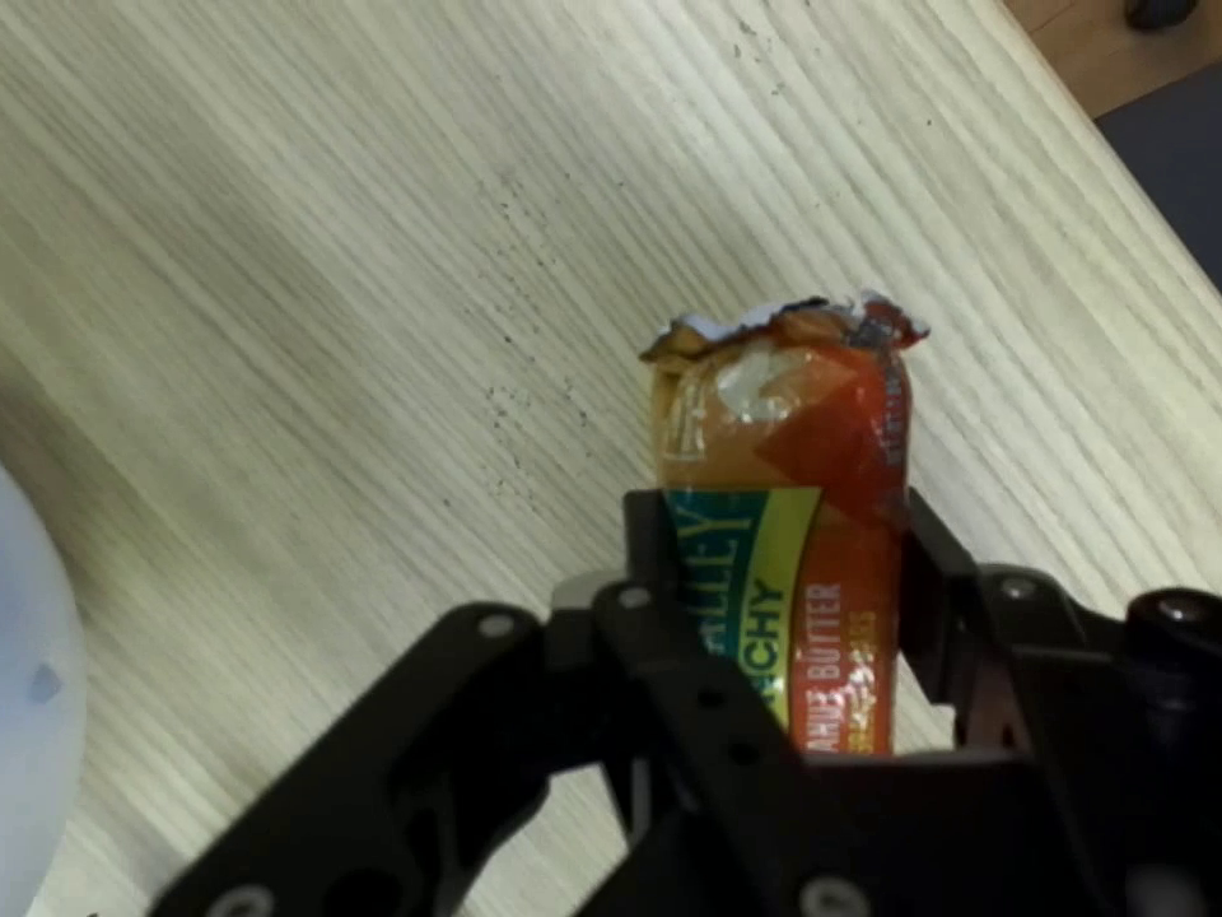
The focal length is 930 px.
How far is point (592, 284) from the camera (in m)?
0.229
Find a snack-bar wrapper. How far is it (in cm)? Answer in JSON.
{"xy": [779, 390], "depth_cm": 14.2}
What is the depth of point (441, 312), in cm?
23.3
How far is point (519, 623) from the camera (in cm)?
11.9
